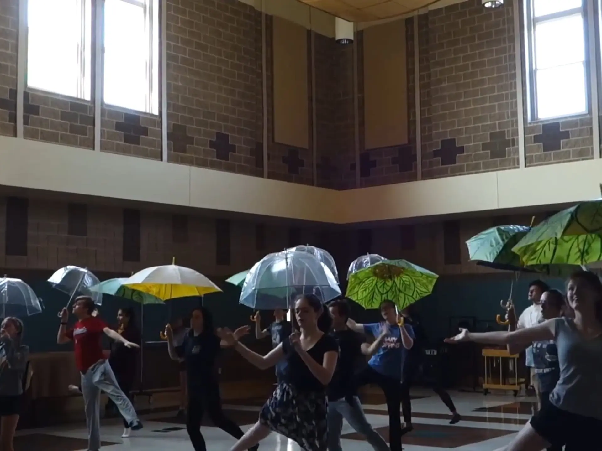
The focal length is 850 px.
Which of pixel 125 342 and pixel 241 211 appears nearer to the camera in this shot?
pixel 125 342

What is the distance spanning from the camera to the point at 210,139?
15.5m

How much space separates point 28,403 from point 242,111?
6.84m

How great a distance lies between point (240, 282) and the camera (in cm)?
1076

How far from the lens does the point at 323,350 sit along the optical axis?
531 cm

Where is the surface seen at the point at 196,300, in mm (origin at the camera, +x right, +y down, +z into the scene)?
(-1975, 1421, 15982)

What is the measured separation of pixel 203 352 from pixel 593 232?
385cm

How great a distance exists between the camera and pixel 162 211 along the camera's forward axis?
49.5 ft

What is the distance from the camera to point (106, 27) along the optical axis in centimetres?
1433

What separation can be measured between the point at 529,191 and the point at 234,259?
5627mm

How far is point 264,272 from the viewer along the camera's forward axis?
775 cm

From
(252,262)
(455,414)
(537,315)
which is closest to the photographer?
(537,315)

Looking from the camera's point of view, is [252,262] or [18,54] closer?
[18,54]

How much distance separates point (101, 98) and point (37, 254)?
276 cm

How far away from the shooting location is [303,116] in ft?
56.7

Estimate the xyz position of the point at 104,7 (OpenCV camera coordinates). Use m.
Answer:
(-3.28, -3.66, 14.22)

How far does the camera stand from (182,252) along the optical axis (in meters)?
15.4

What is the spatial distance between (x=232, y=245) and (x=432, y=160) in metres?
4.20

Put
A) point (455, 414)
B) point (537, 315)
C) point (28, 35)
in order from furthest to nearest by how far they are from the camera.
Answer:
point (28, 35)
point (455, 414)
point (537, 315)

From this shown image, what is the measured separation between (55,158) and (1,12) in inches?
90.4

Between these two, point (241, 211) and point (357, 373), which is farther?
point (241, 211)

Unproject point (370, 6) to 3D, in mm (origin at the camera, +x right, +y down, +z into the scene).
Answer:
(1149, -3644, 14023)

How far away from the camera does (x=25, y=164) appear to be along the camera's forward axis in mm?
12382
